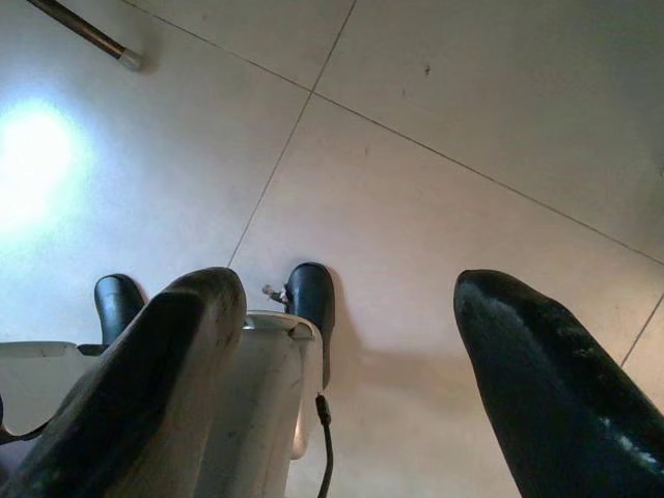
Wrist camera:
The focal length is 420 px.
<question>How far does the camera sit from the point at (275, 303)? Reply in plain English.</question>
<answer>In camera coordinates, the point at (275, 303) has a depth of 25.2 inches.</answer>
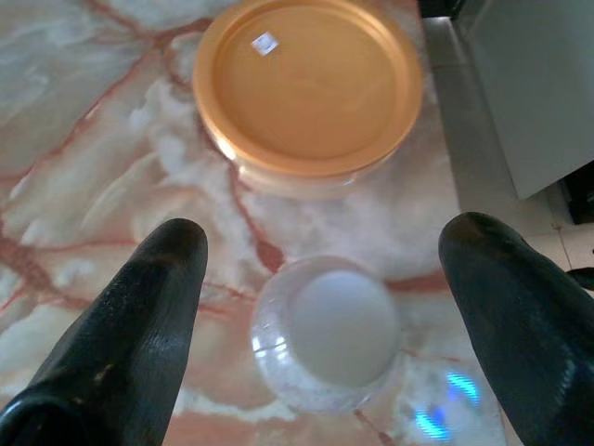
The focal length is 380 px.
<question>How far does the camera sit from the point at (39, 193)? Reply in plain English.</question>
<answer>In camera coordinates, the point at (39, 193) has a depth of 9.3 inches.</answer>
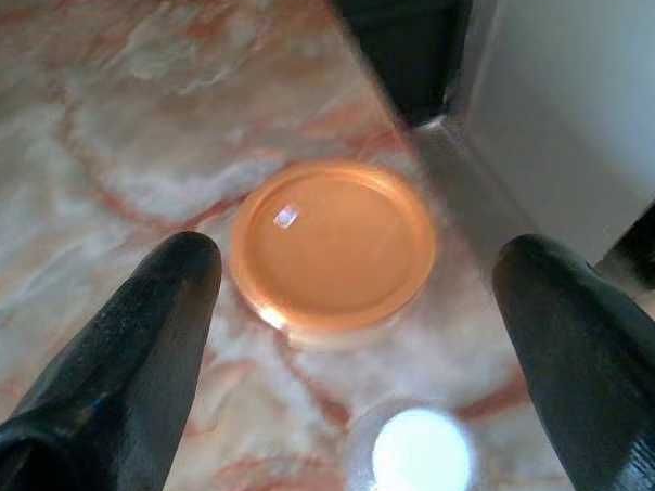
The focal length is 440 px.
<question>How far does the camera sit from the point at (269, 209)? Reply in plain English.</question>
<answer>In camera coordinates, the point at (269, 209) has a depth of 11.2 inches.</answer>
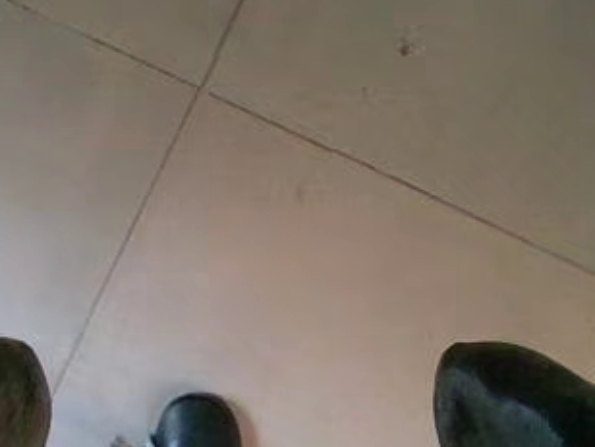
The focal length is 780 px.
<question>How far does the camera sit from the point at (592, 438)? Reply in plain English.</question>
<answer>In camera coordinates, the point at (592, 438) has a depth of 2.8 inches.</answer>
